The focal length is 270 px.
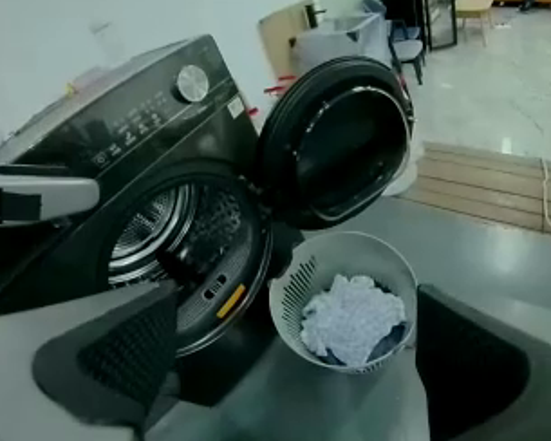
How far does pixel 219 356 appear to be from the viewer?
2.658ft

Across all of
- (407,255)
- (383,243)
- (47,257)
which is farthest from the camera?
(407,255)

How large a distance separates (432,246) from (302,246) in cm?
49.9

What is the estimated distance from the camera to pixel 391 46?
1.65m

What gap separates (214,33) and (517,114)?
217.0 cm

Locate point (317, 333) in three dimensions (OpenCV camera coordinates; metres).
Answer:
(0.103, 0.294, 0.700)

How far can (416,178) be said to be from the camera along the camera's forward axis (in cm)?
122.1

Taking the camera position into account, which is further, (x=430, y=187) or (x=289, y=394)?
(x=430, y=187)

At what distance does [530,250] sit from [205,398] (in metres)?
1.14

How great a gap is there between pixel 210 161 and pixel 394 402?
754 mm

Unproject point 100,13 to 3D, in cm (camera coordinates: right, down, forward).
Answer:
(-76.3, -81.8, 82.8)

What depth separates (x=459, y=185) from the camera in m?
1.11

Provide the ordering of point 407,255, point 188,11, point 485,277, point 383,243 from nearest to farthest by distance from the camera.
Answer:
1. point 383,243
2. point 485,277
3. point 407,255
4. point 188,11

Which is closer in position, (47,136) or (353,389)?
(47,136)

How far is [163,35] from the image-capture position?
105.9cm

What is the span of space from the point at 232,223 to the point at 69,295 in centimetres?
43.1

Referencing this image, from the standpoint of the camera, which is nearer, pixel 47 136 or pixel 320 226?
pixel 47 136

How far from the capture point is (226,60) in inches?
53.33

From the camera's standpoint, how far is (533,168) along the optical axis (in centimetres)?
101.7

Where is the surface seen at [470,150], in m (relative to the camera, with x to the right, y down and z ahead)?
(1.072, -0.341, 1.251)

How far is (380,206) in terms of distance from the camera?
3.538 ft

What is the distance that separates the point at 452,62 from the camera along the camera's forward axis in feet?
7.40

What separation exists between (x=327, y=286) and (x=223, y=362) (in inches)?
15.61
